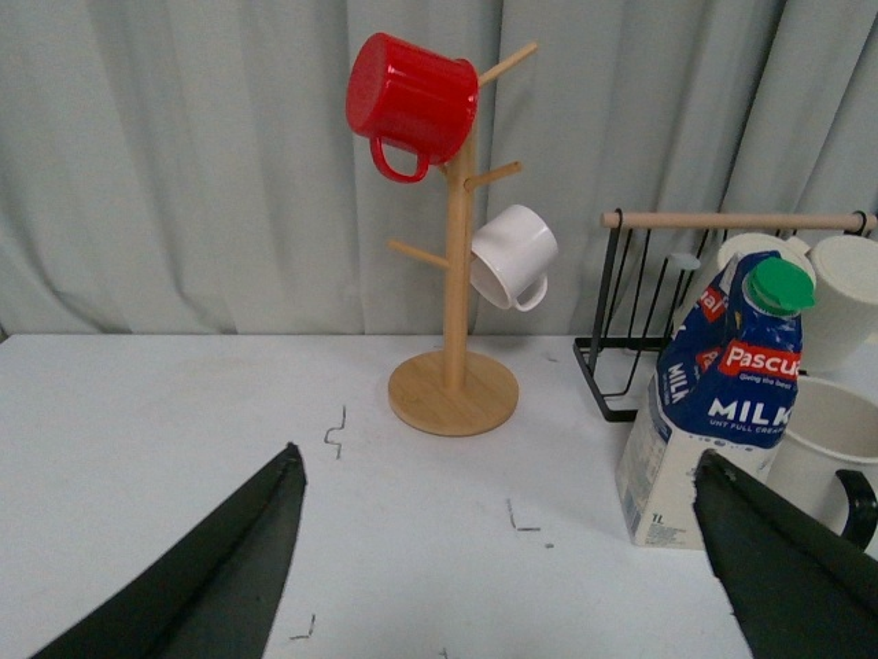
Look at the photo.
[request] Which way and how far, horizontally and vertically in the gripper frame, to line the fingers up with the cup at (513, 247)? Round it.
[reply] Right: 0.06 meters, then down: 0.10 meters.
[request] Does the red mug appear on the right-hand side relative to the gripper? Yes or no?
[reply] No.
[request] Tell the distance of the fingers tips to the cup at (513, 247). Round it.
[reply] Roughly 0.38 meters.
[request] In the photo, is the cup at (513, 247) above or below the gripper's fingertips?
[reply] Above.
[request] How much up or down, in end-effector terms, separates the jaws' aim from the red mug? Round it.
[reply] Up: 0.03 meters.
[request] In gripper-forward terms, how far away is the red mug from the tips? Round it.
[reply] Roughly 0.31 meters.
